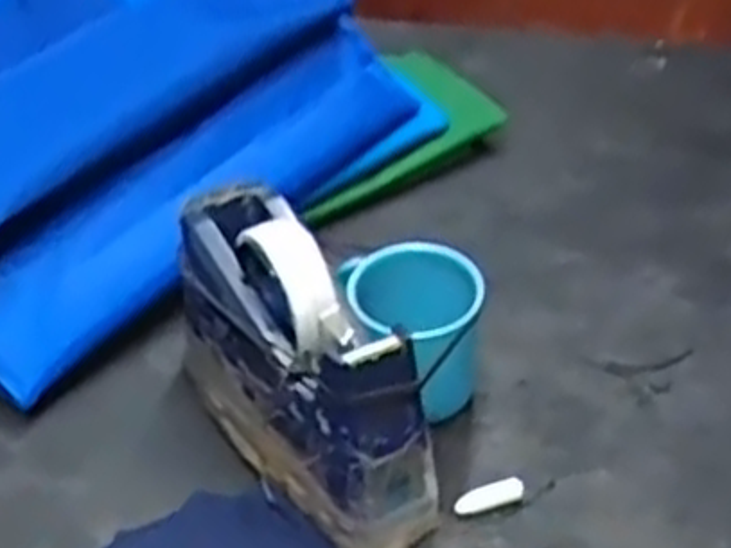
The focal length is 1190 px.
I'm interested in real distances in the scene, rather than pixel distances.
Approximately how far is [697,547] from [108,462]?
0.323 m

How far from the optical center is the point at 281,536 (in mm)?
604

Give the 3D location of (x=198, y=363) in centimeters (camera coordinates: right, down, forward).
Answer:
(-9.9, 5.3, 69.7)

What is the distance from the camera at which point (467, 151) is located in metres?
0.923

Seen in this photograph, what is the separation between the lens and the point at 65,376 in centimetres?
70.8

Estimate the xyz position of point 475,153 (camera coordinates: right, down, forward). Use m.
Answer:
(0.084, -0.091, 0.925)

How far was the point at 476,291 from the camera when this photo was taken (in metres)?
0.662

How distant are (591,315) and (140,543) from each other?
1.083 ft

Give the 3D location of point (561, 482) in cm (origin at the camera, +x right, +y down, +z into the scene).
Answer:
(10.6, 11.3, 64.1)

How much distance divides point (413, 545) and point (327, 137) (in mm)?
352

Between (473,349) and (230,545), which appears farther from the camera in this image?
(473,349)

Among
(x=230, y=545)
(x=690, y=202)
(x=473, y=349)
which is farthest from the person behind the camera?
(x=690, y=202)

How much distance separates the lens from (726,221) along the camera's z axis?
0.838 m

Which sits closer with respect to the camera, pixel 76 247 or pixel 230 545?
pixel 230 545

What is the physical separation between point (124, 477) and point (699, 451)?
1.057 feet

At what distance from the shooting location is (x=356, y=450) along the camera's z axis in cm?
56.7

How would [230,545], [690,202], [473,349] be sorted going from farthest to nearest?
[690,202] > [473,349] > [230,545]

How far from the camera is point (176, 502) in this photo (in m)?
0.628

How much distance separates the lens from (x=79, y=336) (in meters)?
0.709

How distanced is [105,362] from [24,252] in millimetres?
83

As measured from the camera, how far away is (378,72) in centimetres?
88.3

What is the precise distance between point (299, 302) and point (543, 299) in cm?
22.5
